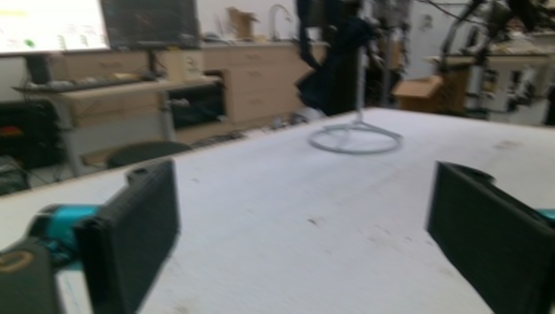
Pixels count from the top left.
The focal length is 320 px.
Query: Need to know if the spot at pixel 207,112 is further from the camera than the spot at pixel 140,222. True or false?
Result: True
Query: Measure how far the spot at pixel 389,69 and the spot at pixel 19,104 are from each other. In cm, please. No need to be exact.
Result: 323 centimetres
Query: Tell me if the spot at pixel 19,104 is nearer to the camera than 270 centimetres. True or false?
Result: True
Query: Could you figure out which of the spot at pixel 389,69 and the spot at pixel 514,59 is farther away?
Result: The spot at pixel 389,69
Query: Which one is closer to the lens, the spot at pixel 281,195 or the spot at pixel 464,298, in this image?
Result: The spot at pixel 464,298
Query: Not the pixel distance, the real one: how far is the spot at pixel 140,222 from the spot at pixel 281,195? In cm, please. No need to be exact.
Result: 24 centimetres
